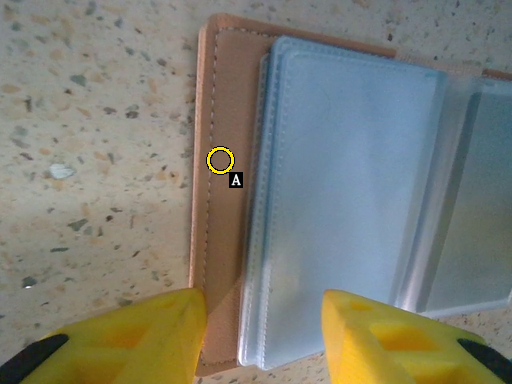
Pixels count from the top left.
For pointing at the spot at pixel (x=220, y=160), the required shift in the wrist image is up.
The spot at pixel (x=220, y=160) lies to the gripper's left.
